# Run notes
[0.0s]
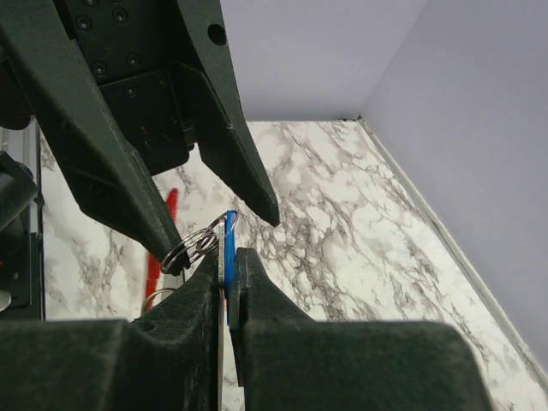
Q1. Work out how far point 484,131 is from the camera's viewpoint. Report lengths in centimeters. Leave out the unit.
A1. 71.3

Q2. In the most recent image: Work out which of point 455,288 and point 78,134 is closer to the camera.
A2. point 78,134

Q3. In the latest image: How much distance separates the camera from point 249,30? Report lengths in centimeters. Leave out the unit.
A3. 68.4

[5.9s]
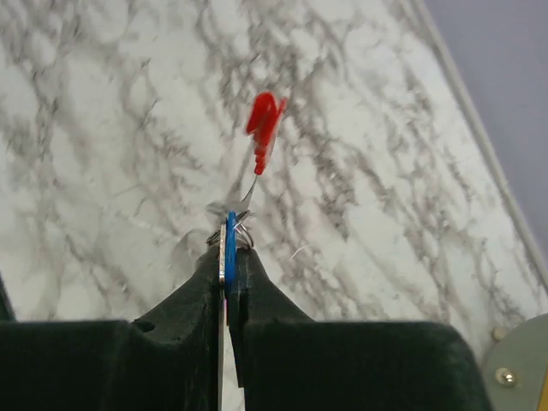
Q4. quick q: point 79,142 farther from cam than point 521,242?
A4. No

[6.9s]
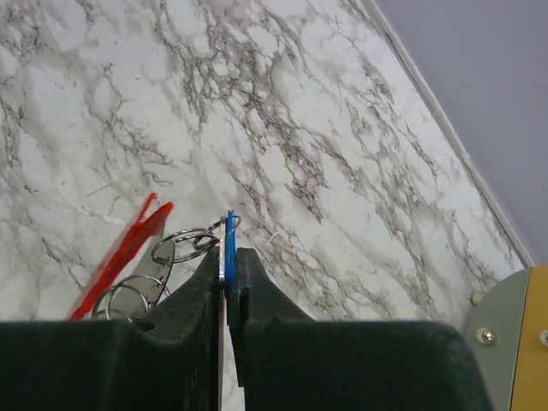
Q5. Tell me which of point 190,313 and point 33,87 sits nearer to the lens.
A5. point 190,313

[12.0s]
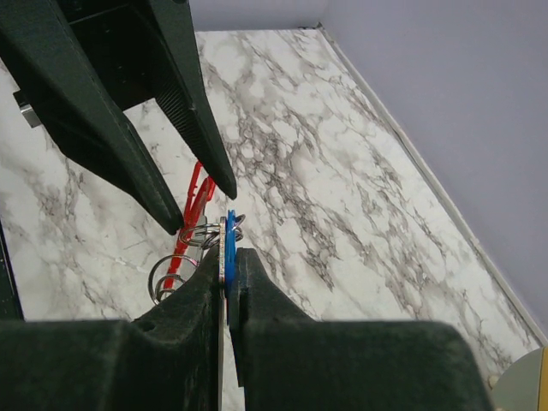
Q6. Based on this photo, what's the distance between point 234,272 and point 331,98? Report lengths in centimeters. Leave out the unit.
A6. 70.5

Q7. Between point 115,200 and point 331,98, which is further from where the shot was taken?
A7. point 331,98

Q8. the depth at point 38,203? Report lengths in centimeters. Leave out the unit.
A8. 44.3

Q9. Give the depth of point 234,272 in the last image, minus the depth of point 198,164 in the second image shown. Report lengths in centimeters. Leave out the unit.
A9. -31.5

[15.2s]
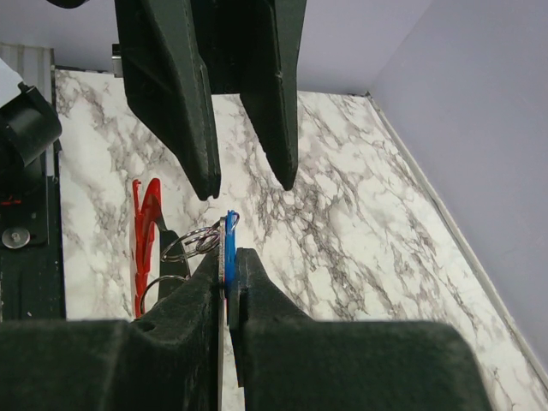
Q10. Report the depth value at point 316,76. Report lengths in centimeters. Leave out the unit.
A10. 89.9

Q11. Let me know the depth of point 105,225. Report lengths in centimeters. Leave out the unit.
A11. 49.3

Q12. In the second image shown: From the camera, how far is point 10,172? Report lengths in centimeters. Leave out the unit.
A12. 35.4

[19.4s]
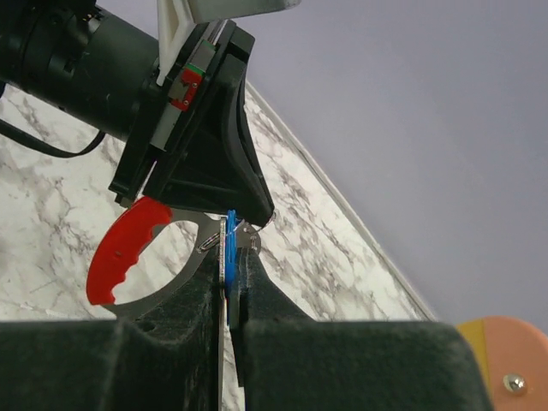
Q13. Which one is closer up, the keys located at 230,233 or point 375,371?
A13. point 375,371

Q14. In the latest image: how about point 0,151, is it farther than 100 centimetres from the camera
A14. No

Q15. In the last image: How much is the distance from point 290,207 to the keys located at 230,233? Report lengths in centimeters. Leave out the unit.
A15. 60.9

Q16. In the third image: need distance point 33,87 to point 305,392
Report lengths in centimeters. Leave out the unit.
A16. 48.5

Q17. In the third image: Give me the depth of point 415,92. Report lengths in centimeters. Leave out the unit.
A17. 68.0

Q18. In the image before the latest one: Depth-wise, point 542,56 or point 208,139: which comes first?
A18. point 208,139

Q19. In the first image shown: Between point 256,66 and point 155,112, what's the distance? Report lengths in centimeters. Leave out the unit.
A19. 62.5

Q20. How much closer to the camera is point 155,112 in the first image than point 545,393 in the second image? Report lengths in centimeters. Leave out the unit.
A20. 26.8

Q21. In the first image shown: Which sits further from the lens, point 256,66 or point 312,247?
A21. point 256,66

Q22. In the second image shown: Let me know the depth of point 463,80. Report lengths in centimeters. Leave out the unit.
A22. 67.6

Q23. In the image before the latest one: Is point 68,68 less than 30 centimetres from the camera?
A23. No

